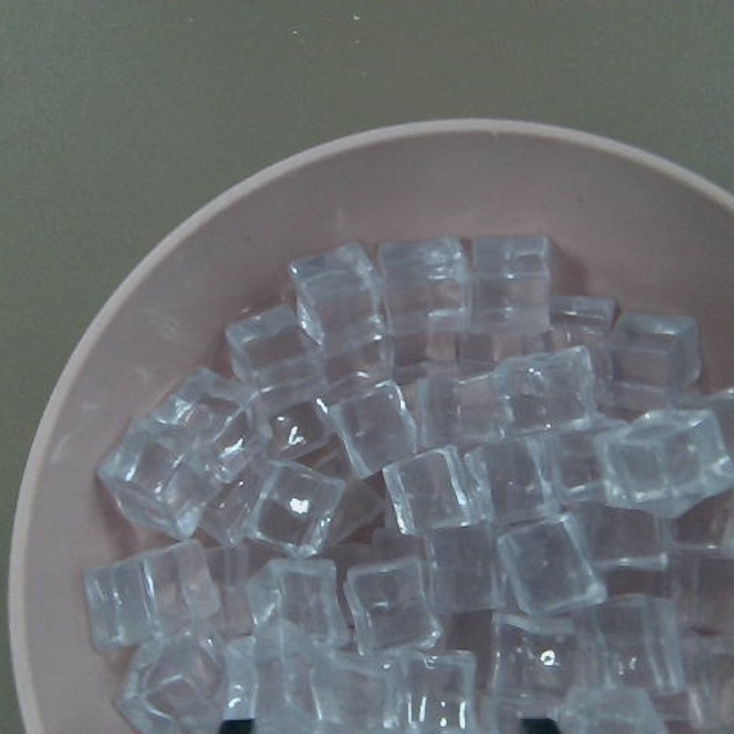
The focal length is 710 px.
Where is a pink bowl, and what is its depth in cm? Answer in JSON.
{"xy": [650, 236], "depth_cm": 18.1}
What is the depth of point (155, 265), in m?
0.16
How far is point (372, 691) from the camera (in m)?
0.18
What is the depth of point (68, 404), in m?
0.16
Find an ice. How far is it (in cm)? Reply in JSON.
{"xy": [555, 580], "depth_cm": 18.3}
